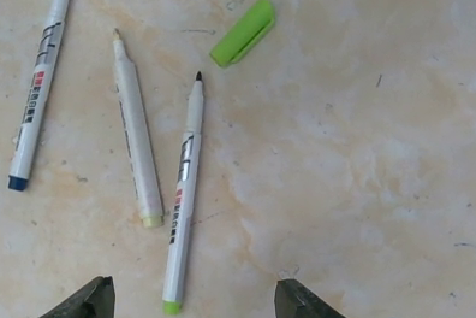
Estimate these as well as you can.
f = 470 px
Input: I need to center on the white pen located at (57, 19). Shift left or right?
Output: left
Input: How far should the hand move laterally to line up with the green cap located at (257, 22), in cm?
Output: right 3.1 cm
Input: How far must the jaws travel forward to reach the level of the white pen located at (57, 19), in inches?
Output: 6.9 in
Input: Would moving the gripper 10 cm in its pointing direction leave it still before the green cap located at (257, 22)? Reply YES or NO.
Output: YES
